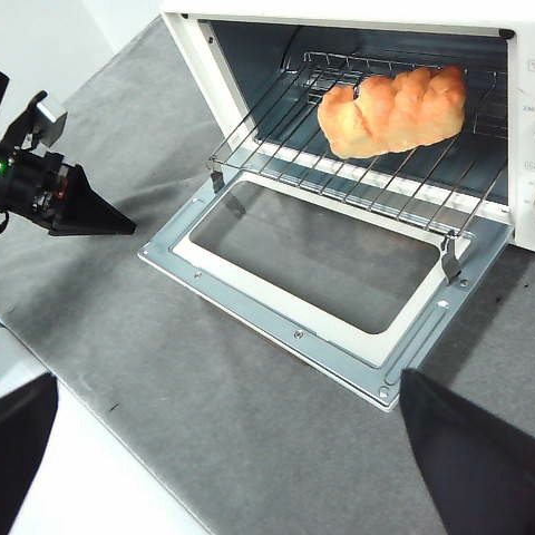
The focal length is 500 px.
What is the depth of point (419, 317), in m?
0.35
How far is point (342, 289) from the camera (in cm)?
43.7
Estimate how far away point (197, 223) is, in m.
0.51
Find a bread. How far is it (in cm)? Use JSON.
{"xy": [409, 110], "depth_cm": 36.3}
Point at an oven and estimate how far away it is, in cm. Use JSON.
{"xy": [349, 259], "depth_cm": 45.2}
